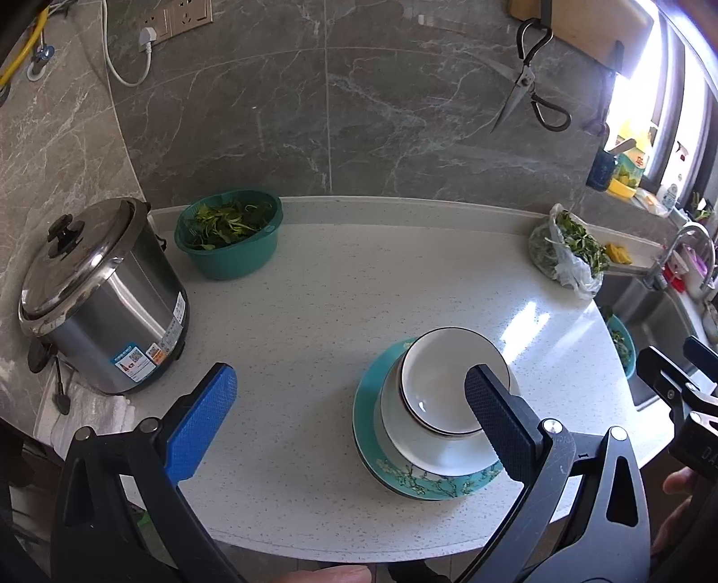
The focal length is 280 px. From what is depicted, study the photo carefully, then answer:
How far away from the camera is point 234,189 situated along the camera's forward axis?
49.7 cm

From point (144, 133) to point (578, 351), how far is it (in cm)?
91.4

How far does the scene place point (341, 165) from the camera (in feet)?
1.53

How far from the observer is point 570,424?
26.3 centimetres

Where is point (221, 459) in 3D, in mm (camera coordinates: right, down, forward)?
(-153, 202, 253)

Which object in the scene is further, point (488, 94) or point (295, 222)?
point (295, 222)

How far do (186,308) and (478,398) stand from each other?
397 millimetres

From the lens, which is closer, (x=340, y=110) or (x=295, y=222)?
(x=340, y=110)

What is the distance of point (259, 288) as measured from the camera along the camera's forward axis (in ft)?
1.42

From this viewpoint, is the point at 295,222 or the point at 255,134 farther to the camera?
the point at 295,222

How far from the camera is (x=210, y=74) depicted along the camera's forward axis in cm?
31.8

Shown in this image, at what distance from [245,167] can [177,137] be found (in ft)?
0.53

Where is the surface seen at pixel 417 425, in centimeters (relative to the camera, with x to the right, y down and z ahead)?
(5.7, 11.8, 21.2)

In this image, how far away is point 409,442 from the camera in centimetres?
21.0

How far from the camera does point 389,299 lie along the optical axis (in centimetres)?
42.0

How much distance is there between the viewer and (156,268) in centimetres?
29.2

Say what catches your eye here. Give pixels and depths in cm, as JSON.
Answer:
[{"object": "counter", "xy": [314, 314], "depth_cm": 40.1}]

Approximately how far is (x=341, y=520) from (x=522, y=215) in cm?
63.3
